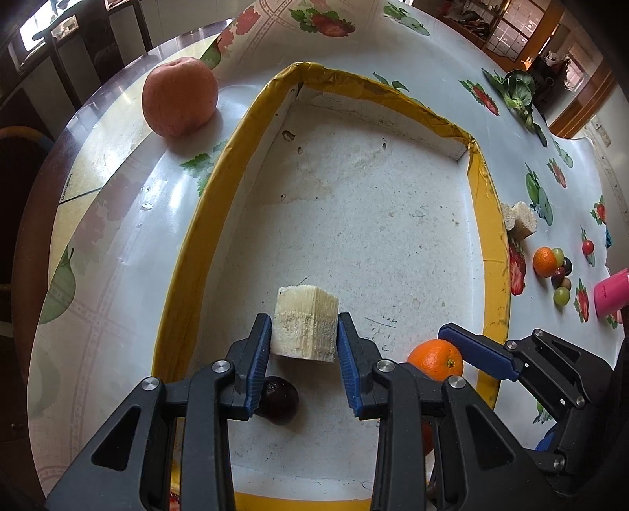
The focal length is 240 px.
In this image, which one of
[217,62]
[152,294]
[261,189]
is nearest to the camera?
[152,294]

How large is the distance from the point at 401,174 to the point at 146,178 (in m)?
0.210

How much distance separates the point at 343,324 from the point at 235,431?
0.292 ft

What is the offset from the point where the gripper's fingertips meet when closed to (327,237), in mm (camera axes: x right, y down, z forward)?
(16, -48, 25)

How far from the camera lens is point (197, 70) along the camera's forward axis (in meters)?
0.133

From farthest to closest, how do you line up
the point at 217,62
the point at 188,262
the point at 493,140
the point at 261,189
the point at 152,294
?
the point at 493,140
the point at 217,62
the point at 261,189
the point at 152,294
the point at 188,262

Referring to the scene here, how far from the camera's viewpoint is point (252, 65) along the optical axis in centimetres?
19.9

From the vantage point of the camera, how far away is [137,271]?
0.136 m

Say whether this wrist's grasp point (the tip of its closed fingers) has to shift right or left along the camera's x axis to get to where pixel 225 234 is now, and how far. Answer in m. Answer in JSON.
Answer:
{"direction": "left", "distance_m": 0.043}

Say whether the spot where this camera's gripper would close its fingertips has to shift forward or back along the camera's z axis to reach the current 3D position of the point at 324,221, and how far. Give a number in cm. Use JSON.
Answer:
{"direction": "forward", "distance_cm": 2.8}

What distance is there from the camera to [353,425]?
0.117m

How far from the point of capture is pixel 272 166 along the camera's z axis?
0.542 ft

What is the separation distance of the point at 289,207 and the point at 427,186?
4.80 inches

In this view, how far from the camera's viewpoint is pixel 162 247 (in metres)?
0.144

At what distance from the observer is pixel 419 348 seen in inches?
4.86

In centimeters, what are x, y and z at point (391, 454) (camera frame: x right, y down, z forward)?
(2.1, 4.7, 4.1)

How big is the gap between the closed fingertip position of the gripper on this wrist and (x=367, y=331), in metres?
0.042

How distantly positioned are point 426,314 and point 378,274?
0.045 meters

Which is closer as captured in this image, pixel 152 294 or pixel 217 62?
pixel 152 294

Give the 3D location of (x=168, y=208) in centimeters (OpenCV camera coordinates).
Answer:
(-9.6, -3.6, 15.3)

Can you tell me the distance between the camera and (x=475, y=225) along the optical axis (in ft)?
0.550

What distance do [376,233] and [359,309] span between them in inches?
2.12

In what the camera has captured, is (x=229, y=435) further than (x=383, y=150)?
No

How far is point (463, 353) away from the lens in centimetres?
11.1

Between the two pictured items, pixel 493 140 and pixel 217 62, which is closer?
pixel 217 62

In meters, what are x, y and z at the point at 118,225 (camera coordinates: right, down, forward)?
(-0.135, -0.024, 0.140)

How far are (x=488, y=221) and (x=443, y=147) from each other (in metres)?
0.090
